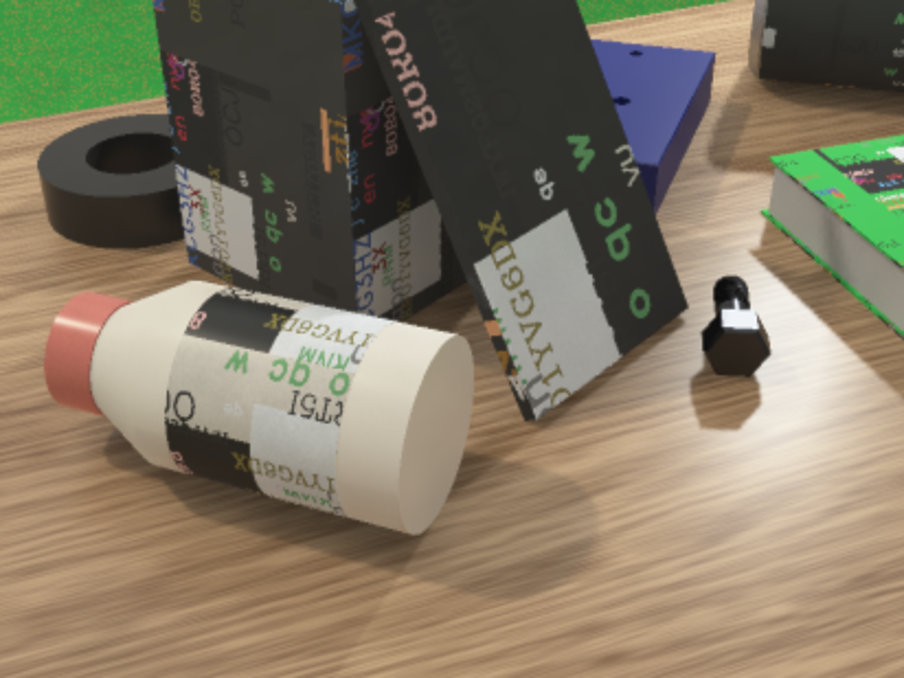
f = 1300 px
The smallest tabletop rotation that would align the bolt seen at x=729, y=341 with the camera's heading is 7 degrees.
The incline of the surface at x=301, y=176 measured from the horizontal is 90 degrees.
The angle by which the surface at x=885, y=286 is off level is 90 degrees.
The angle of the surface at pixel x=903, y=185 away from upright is 90 degrees.
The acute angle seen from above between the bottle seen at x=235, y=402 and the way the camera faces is 69 degrees.
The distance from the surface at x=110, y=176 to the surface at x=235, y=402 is 16.1 centimetres.
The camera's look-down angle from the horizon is 33 degrees.
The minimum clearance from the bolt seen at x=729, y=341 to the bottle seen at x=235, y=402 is 7.3 centimetres.
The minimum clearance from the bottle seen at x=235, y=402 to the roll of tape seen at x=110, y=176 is 8.1 centimetres.
